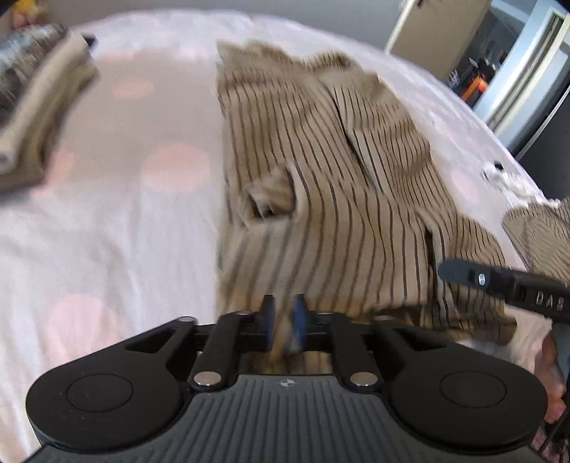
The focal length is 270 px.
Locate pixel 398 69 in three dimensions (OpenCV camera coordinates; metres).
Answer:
(0.396, -0.598, 0.731)

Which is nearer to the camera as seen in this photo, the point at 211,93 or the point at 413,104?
the point at 211,93

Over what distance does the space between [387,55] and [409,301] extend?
1.10 m

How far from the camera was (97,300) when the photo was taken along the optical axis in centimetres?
14.5

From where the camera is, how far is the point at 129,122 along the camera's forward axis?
9.45 inches

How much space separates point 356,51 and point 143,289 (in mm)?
911

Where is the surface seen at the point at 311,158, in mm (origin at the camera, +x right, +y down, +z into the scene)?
(27, -85, 268)

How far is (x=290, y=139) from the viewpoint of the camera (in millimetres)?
276

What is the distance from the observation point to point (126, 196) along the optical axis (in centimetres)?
19.4

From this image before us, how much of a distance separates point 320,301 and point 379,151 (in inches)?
8.27

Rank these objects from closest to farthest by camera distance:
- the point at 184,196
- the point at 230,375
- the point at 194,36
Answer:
the point at 230,375 → the point at 184,196 → the point at 194,36

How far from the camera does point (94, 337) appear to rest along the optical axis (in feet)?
0.43

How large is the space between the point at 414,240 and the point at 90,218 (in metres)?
0.26

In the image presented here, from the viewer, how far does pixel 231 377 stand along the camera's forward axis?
0.201 ft

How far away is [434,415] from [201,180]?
0.23m

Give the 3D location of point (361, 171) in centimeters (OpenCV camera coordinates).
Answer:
(8.8, -8.0, 29.5)

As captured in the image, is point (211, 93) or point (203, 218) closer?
point (203, 218)

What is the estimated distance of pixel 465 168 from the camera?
16.30 inches

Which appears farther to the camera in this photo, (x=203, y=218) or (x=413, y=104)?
(x=413, y=104)

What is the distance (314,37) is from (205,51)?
0.46 m

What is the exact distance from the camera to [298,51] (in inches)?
20.20

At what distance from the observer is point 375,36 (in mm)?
1317

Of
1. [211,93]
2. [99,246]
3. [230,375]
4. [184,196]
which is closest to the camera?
[230,375]
